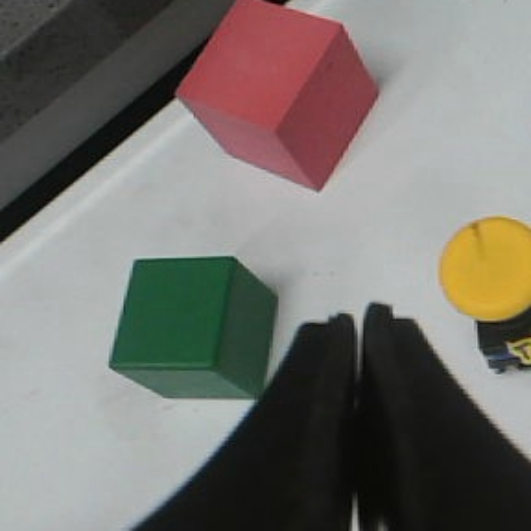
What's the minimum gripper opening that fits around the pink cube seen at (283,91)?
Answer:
~8.0 centimeters
